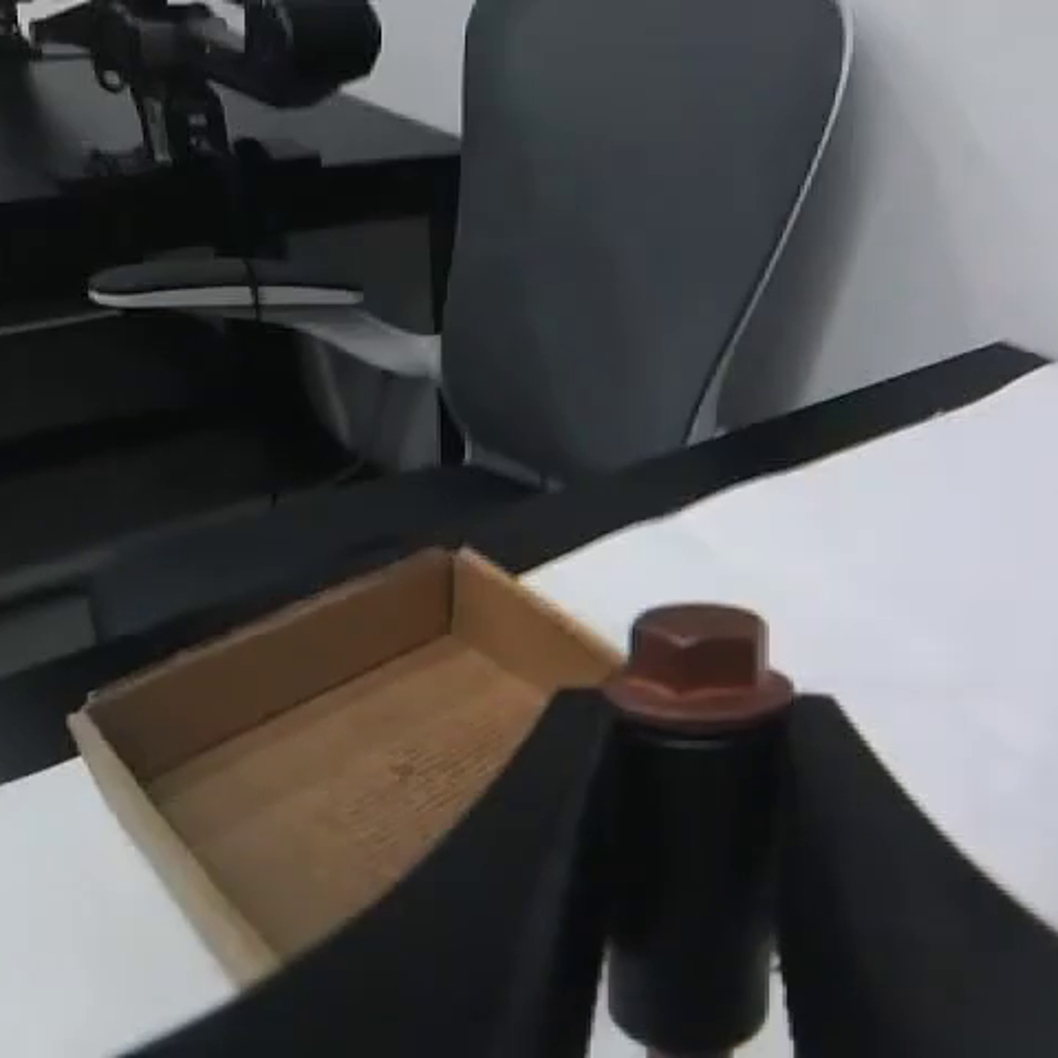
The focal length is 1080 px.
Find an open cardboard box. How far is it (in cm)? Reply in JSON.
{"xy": [309, 739], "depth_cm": 41.1}
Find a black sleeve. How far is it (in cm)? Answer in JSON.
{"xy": [686, 884], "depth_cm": 10.6}
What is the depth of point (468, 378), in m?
1.141
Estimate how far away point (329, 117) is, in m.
1.397
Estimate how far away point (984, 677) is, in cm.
46.3
